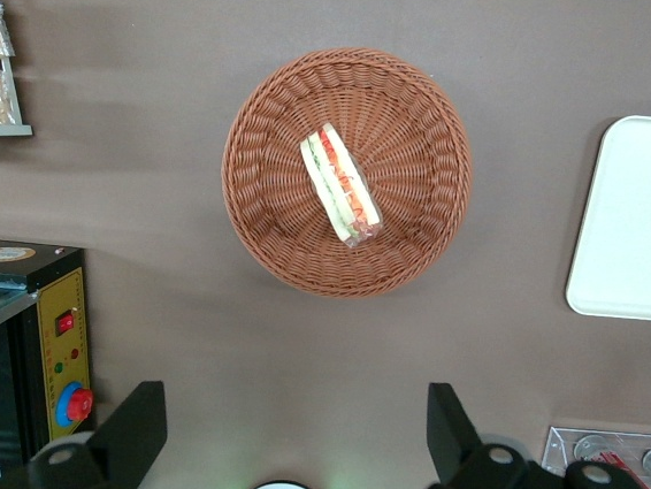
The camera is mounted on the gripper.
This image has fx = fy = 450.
Prompt: In a straight line, how far is the round reddish-brown wicker basket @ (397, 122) from the fingertips, in cm? Use a full sentence.
Response: The straight-line distance between the gripper tips and the round reddish-brown wicker basket is 44.1 centimetres.

